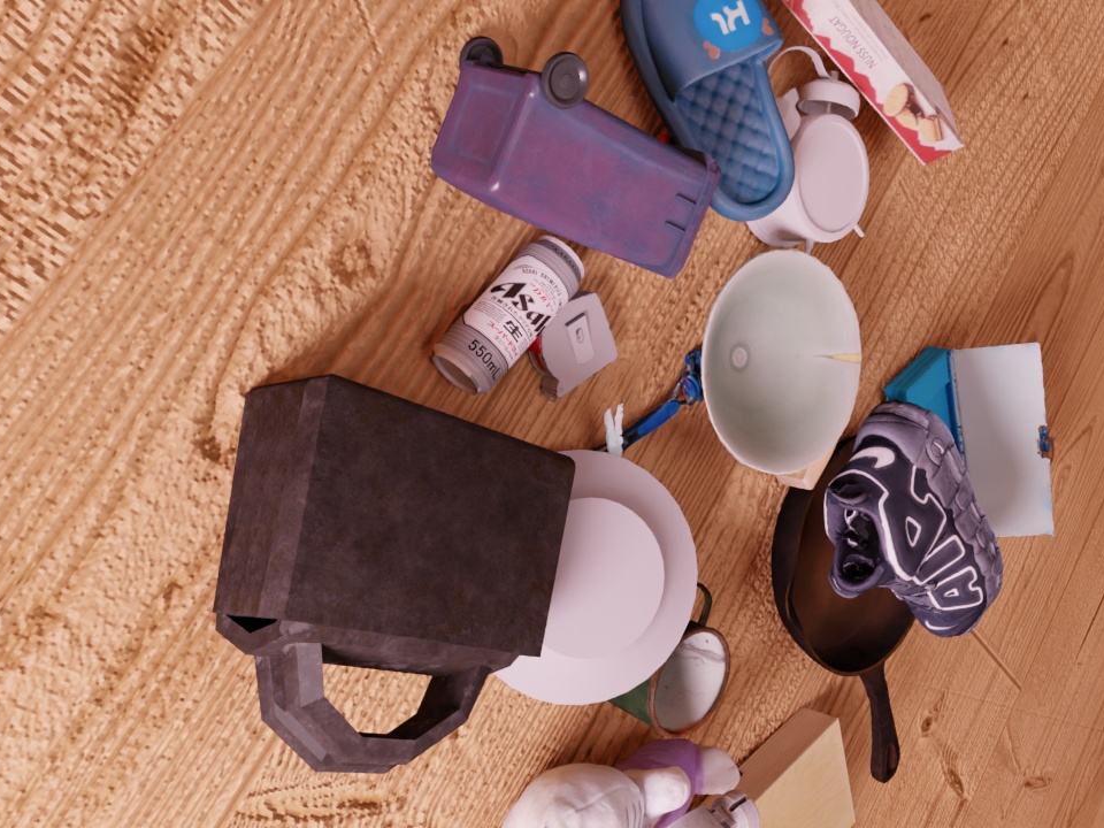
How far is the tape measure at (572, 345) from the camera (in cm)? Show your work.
Endpoints: (532, 366), (606, 314)
True size ~ 6.1 cm
Size in pixels = sqrt((606 - 532)**2 + (366 - 314)**2) = 90 px
Focal length ~ 1060 px
Depth = focal length * true size / size in pixels = 1060 * 6.1 / 90 = 71.8 cm
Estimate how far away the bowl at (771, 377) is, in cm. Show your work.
Endpoints: (780, 249), (780, 479)
True size ~ 17.9 cm
Size in pixels = 479 - 249 = 230 px
Depth = focal length * true size / size in pixels = 1060 * 17.9 / 230 = 82.5 cm
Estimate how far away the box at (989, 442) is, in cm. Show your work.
Endpoints: (999, 344), (997, 536)
True size ~ 19.8 cm
Size in pixels = sqrt((999 - 997)**2 + (536 - 344)**2) = 192 px
Depth = focal length * true size / size in pixels = 1060 * 19.8 / 192 = 109.3 cm
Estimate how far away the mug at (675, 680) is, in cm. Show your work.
Endpoints: (712, 594), (623, 712)
True size ~ 11.2 cm
Size in pixels = sqrt((712 - 623)**2 + (712 - 594)**2) = 148 px
Depth = focal length * true size / size in pixels = 1060 * 11.2 / 148 = 80.2 cm
